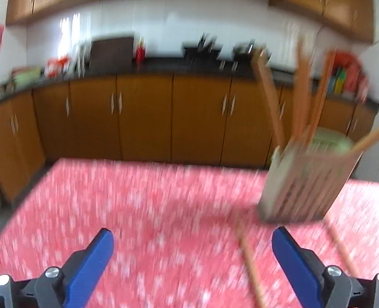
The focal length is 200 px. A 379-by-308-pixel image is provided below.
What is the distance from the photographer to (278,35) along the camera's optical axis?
1535 millimetres

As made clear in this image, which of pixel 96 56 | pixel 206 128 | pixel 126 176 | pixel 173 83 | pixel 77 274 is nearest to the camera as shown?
pixel 77 274

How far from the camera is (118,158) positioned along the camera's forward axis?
1481mm

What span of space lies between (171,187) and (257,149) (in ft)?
4.124

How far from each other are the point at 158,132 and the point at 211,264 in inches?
48.52

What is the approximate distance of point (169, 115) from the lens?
134.0 centimetres

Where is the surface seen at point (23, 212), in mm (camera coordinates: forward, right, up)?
(257, -301, -94)

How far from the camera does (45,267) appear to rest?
181 mm

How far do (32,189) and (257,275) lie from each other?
1627 millimetres

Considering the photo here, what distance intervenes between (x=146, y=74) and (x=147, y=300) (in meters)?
1.251

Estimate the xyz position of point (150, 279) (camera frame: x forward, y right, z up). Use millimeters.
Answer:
(198, -46, -145)

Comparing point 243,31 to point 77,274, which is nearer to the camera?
point 77,274

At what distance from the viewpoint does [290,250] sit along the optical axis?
0.264ft

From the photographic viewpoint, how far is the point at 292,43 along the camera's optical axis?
1.559 m

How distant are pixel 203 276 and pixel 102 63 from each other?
6.094ft

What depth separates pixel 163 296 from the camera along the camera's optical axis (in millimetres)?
180

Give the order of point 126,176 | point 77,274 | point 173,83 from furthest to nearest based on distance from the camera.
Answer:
1. point 173,83
2. point 126,176
3. point 77,274

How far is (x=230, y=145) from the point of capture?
1459mm

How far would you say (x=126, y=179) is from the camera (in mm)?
370

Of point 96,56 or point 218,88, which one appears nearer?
point 218,88

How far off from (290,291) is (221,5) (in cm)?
196.7

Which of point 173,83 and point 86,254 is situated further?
point 173,83

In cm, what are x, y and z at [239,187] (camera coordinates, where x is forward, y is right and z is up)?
(36.9, 9.6, -6.2)
